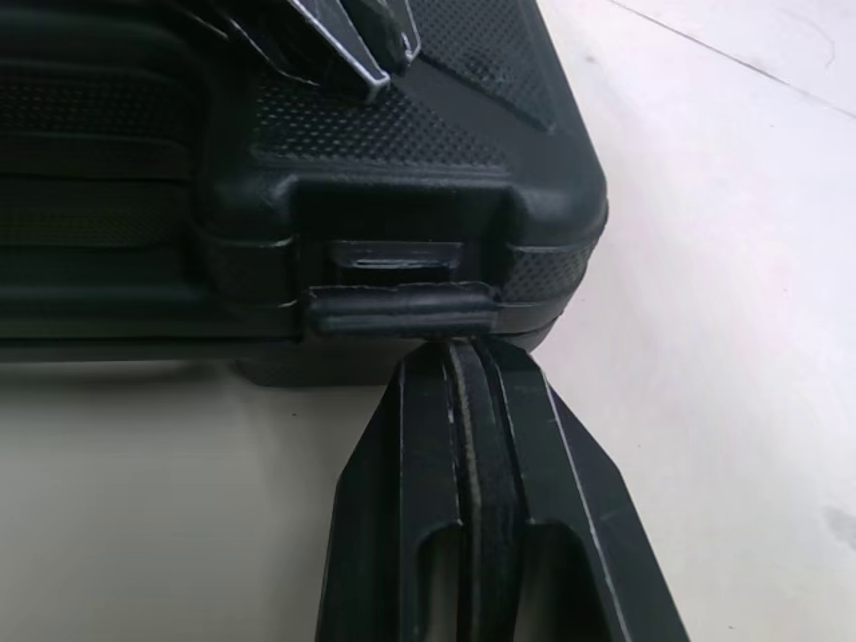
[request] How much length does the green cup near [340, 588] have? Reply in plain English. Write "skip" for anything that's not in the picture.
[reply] skip
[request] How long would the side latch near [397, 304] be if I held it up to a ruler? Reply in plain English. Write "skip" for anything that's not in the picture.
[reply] It measures roughly 3cm.
